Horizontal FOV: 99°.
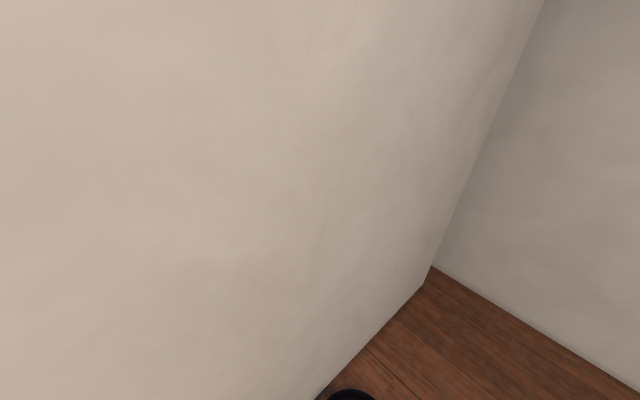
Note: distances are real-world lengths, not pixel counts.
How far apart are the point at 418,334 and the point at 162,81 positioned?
166.6 centimetres

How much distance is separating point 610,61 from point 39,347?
6.015ft

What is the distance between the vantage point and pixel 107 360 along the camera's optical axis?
37.8cm

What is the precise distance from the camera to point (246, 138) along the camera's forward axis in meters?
0.38

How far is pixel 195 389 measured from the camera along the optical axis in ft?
1.81

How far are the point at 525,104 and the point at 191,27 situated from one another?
5.170ft

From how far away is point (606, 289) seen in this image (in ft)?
4.36

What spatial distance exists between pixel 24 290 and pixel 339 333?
3.121 ft

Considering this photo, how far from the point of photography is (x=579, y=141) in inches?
48.72

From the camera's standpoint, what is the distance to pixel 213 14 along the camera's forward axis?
28.6cm

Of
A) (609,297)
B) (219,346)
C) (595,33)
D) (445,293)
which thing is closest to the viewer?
(219,346)

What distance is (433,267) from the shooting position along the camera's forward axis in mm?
1984

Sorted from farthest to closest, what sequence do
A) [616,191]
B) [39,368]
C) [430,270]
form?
[430,270] → [616,191] → [39,368]

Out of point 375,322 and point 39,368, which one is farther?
point 375,322

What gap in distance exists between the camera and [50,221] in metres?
0.27

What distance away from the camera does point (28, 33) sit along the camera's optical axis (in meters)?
0.21

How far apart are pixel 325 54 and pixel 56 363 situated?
0.54 m

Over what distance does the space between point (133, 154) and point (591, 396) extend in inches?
82.22

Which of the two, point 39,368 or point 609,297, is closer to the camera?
point 39,368

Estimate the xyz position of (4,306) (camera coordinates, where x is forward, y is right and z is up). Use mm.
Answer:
(269, -311, -105)

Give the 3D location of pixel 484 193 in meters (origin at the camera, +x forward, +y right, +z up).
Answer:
(1.591, 0.957, 0.038)

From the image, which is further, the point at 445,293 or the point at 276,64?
the point at 445,293

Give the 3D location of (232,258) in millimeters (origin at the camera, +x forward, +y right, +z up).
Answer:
(463, -148, -99)
